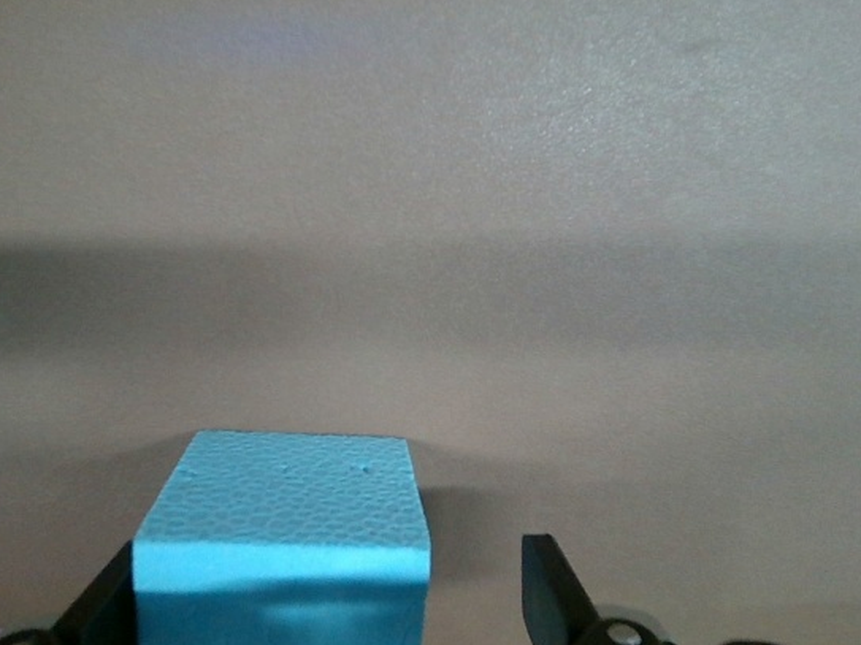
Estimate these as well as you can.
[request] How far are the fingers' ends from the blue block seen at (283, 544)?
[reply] about 49 mm
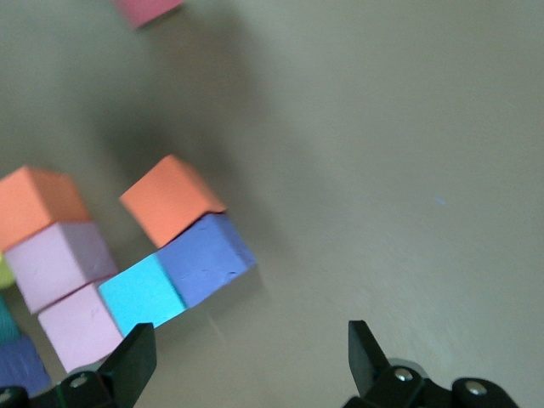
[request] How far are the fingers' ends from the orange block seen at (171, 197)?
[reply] about 168 mm
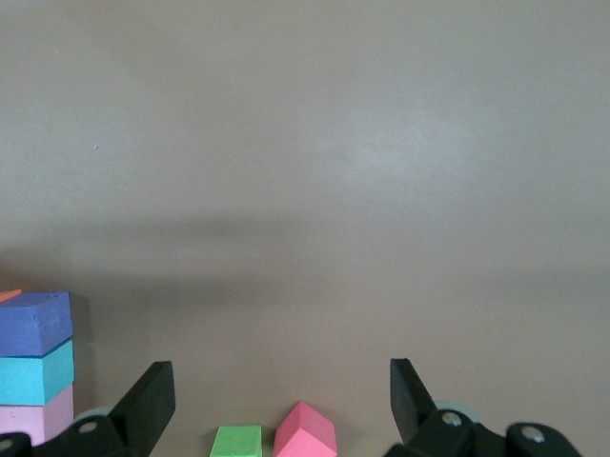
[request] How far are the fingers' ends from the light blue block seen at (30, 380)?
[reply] about 447 mm
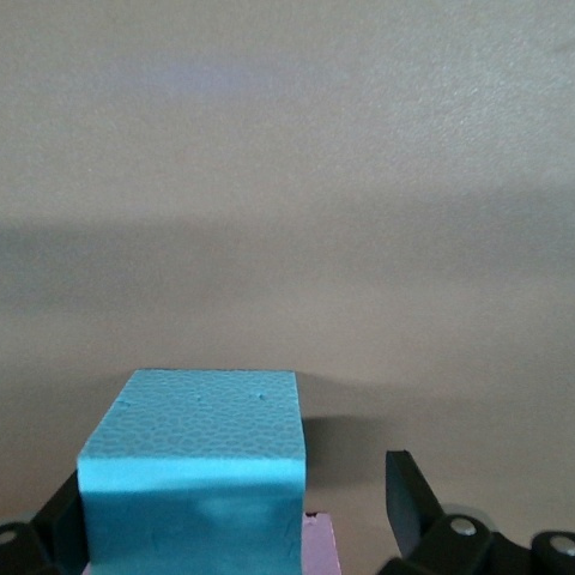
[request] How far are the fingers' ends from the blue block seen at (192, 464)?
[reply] about 50 mm
